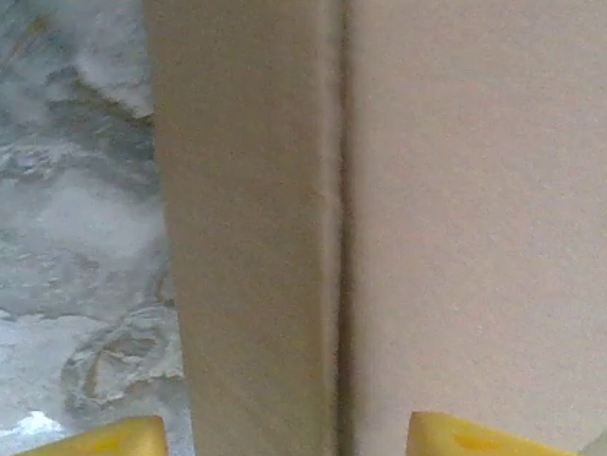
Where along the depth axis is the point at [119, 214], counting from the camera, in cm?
That's 12.2 cm.
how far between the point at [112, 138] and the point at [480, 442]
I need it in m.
I'd say 0.088 m.
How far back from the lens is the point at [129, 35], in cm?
I'd say 11.1 cm.
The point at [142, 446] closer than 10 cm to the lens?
Yep
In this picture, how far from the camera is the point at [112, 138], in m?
Estimated at 0.115 m.
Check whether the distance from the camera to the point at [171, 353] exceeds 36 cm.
Nope
